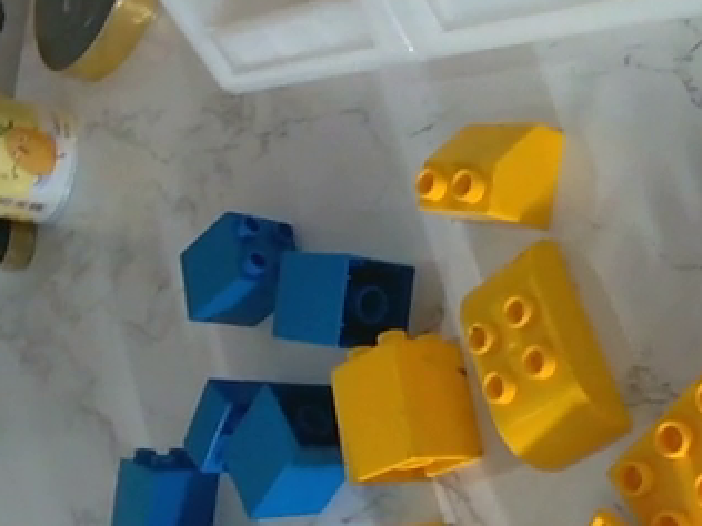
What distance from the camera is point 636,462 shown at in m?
0.221

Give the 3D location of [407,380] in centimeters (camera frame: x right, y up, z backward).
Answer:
(1.8, -3.6, -27.0)

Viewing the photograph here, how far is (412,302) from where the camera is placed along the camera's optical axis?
0.314 meters

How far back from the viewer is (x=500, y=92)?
294mm

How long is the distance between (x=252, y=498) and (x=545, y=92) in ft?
0.574

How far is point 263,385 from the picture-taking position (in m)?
0.323

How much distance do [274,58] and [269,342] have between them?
11.9 cm

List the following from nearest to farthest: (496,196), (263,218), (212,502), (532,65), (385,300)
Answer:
(496,196) → (532,65) → (385,300) → (263,218) → (212,502)

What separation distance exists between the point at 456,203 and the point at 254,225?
11.9 cm

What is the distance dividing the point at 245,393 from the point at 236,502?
2.46 inches

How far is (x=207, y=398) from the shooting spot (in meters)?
0.351

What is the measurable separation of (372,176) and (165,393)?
0.170m

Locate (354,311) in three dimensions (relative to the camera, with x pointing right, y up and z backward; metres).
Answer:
(0.002, -0.016, -0.299)

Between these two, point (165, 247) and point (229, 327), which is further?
point (165, 247)

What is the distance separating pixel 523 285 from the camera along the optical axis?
25.3 cm

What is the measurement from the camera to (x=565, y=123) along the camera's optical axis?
27.0 centimetres

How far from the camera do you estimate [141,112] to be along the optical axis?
19.91 inches

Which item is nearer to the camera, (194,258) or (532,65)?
(532,65)

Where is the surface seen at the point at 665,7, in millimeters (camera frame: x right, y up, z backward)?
(79, 65, -212)

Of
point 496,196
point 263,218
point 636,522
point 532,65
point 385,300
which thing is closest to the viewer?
point 636,522

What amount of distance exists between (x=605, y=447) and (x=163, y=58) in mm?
347

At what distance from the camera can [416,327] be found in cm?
31.0

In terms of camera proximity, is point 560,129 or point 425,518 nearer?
point 560,129
